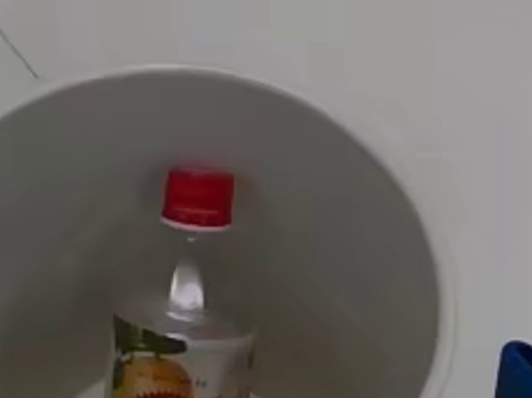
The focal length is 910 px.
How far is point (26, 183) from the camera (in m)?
0.404
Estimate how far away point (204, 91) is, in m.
0.399
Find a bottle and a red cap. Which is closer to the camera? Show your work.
Bottle: pixel (181, 376), depth ≈ 37.2 cm
Red cap: pixel (188, 195), depth ≈ 41.0 cm
Depths: 37.2 < 41.0
Answer: bottle
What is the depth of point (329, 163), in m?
0.383
